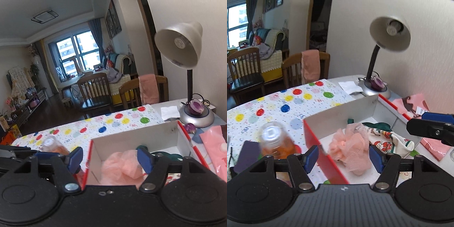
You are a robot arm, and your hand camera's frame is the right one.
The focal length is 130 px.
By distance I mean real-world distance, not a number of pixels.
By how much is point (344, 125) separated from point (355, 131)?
3.85 inches

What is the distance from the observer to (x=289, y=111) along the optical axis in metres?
0.459

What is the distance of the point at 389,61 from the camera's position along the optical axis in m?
0.667

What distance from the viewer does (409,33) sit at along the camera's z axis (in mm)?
282

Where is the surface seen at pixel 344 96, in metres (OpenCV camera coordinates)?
(0.017, -0.076, 0.568)

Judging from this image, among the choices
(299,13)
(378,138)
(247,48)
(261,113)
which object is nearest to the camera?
(378,138)

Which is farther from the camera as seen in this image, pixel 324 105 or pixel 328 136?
pixel 324 105

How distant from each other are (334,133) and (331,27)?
2.963ft

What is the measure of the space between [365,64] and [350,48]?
17.8 cm

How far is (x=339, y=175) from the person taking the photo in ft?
0.695

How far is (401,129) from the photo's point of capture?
378 millimetres

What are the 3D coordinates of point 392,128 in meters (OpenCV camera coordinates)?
(0.175, 0.049, 0.409)

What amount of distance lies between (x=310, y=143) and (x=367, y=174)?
0.167 metres

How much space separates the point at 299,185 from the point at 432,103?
2.312 feet

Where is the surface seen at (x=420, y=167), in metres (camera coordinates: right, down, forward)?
(0.049, 0.033, 0.064)

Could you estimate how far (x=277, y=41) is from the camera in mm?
1486

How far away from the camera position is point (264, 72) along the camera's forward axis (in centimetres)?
148.4

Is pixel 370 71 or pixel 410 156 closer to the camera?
pixel 410 156

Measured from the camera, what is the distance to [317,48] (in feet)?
9.378

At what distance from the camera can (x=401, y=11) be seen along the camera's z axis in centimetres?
46.6

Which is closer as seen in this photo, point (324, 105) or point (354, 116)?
point (354, 116)

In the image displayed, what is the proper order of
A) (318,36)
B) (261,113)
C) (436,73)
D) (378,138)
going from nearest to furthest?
(378,138) < (261,113) < (436,73) < (318,36)

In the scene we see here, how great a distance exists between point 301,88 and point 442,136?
575 mm
